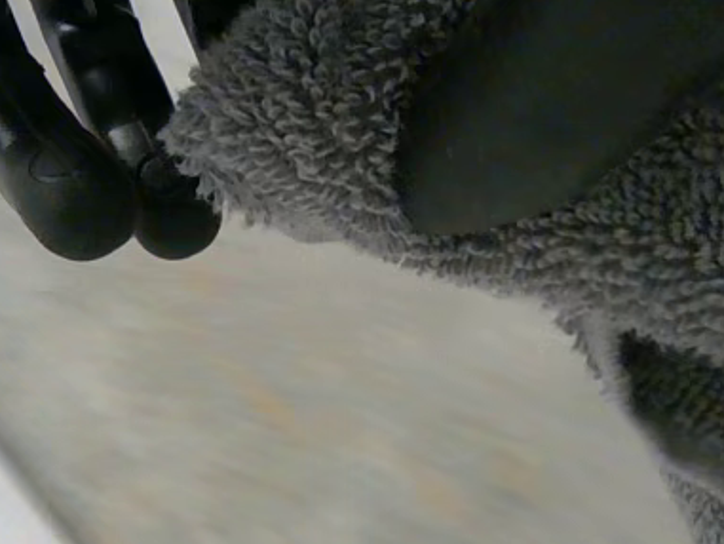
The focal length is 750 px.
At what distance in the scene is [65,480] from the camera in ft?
2.246

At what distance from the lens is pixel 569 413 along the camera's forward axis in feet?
1.945

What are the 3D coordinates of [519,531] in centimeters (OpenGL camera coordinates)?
(12.0, -19.9, -58.3)

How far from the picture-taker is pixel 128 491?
26.26 inches

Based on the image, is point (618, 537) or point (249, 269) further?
point (249, 269)

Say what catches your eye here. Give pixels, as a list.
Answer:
- towel (605, 189)

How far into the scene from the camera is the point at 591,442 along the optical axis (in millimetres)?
584

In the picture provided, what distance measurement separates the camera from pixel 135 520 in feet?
2.165

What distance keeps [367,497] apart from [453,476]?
7.2 centimetres

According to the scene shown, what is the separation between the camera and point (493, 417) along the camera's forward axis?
60.6 centimetres

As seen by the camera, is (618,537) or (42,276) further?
(42,276)

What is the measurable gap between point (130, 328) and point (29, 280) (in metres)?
0.134

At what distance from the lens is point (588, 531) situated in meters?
0.572

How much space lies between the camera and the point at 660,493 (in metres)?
0.566

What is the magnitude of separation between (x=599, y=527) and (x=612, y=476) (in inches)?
1.54

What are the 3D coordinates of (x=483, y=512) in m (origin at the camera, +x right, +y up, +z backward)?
(0.094, -0.188, -0.592)

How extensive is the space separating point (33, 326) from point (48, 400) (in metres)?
0.079
